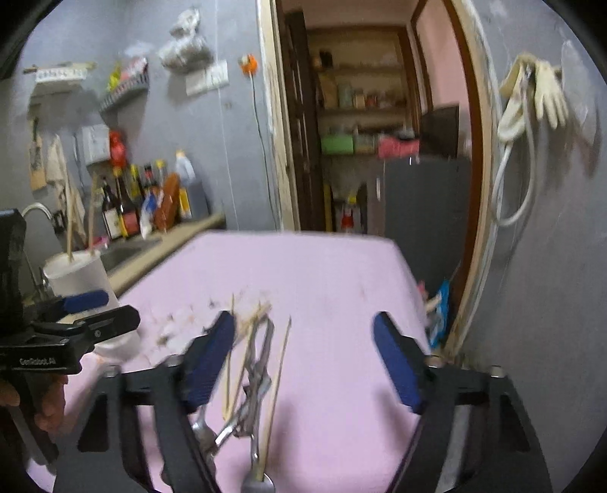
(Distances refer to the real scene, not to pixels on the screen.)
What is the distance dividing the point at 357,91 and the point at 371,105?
18.3 centimetres

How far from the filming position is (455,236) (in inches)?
39.40

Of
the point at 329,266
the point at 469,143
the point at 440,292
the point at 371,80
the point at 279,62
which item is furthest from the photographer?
the point at 371,80

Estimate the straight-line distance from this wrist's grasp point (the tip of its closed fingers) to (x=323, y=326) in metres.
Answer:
0.137

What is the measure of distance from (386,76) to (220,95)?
1.602 meters

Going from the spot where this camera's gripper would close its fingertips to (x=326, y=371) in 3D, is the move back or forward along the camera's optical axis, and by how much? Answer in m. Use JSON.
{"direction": "forward", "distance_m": 0.068}

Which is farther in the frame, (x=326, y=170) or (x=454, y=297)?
(x=326, y=170)

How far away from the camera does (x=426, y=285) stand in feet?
3.771

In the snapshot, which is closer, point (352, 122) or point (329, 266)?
point (329, 266)

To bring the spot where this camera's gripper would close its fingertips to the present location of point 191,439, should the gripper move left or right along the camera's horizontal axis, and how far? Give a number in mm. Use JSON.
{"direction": "left", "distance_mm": 30}

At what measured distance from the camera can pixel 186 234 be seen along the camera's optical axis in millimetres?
624

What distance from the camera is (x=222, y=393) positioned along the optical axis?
0.181m

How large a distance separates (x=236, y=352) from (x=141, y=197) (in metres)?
0.814

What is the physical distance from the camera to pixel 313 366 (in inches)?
8.08

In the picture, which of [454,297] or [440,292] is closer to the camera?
[454,297]

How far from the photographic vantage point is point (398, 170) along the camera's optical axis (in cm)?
92.7

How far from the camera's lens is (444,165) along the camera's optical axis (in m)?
0.887

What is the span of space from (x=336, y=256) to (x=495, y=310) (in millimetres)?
803

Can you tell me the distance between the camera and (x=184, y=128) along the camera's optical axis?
0.675 m

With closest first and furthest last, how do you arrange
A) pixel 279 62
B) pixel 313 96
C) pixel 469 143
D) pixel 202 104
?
pixel 279 62 < pixel 202 104 < pixel 469 143 < pixel 313 96

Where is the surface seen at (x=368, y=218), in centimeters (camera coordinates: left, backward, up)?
(-43.2, -143.7, 22.2)

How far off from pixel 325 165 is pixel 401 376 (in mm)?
1938

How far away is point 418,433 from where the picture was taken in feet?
0.135

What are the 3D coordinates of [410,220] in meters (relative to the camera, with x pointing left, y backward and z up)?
(-0.515, -1.012, 0.157)

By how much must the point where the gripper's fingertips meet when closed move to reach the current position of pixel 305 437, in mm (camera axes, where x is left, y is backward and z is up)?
(-2, -9, -104)

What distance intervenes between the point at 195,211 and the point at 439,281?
122.7 centimetres

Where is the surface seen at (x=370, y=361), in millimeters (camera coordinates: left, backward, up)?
(-66, -199, -103)
